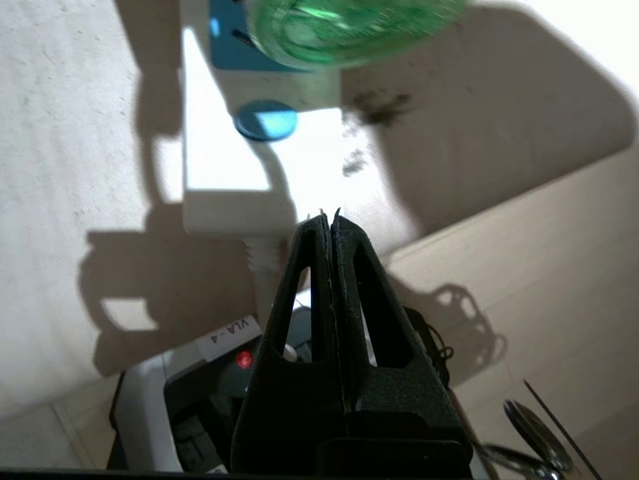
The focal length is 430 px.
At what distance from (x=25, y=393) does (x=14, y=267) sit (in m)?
0.052

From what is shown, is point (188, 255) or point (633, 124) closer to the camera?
point (188, 255)

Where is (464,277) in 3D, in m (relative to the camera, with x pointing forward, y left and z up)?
(0.968, -0.316, -0.081)

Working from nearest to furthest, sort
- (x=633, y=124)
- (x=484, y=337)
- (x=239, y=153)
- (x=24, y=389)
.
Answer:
(x=239, y=153)
(x=24, y=389)
(x=633, y=124)
(x=484, y=337)

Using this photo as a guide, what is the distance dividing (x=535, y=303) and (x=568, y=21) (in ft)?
2.874

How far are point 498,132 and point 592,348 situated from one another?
3.298 ft

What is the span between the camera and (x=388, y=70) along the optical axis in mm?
186

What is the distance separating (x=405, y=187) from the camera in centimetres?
19.1

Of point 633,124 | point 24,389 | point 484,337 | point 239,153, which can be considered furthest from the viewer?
point 484,337

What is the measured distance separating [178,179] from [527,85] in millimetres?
160

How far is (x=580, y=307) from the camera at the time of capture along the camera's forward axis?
0.995m

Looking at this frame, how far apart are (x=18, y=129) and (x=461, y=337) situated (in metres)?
0.943

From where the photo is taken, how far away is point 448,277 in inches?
38.00

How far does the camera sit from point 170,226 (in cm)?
16.9

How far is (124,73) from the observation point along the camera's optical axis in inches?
6.41

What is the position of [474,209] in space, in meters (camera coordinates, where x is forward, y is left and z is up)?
(0.199, -0.069, 0.014)

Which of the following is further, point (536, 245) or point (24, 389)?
point (536, 245)

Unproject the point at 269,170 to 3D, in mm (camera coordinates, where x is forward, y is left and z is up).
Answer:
(144, 17, 23)

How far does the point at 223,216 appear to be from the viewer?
0.466 feet

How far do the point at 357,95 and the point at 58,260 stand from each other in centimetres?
13.6

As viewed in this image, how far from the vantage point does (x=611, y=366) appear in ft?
3.338

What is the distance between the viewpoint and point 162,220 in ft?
0.552

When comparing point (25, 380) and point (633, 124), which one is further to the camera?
point (633, 124)
